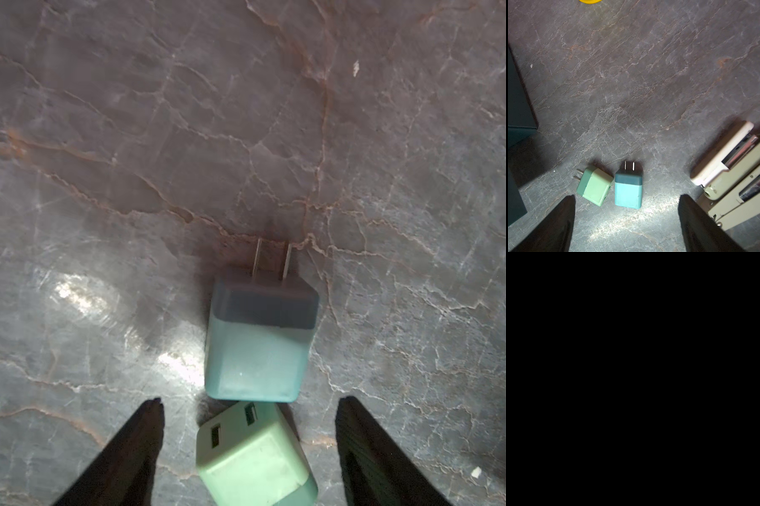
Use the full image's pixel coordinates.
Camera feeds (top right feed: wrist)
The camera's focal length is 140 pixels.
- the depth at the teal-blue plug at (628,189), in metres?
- 0.21 m
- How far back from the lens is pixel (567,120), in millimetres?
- 254 mm
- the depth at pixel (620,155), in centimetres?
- 24 cm
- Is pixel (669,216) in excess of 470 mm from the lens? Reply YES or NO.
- NO
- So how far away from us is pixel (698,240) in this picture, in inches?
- 3 in
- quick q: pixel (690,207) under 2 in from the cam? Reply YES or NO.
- NO
